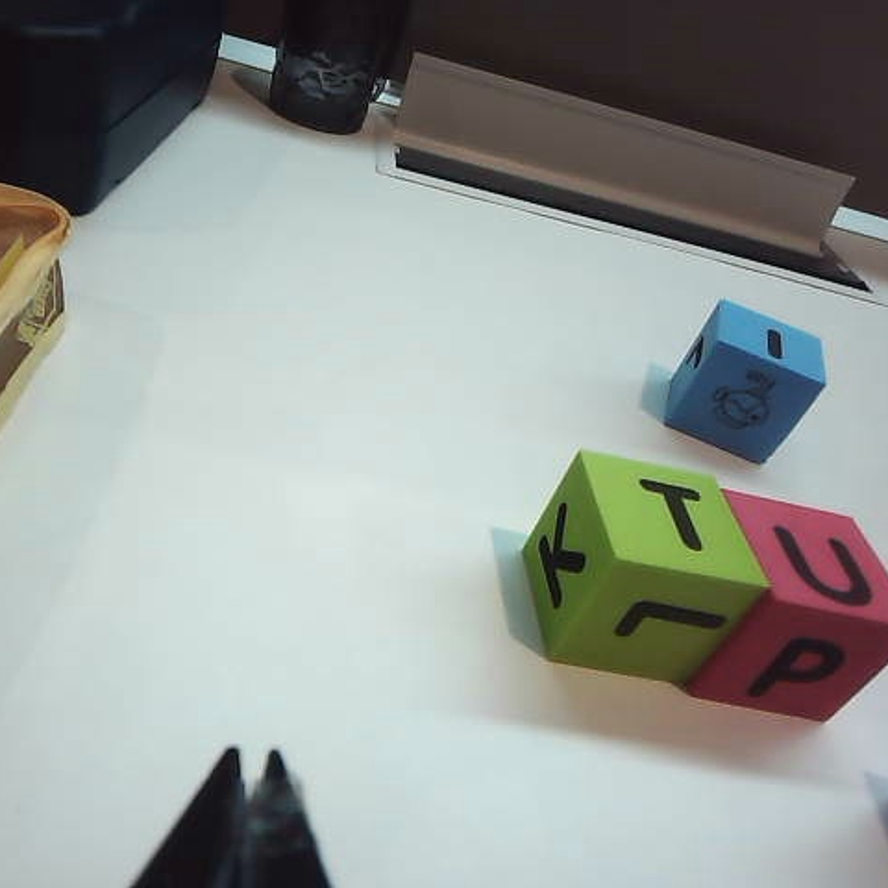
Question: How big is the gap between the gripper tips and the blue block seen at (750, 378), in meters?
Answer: About 0.356m.

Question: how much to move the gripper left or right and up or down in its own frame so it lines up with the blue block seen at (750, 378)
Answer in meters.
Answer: Right 0.195m, down 0.079m.

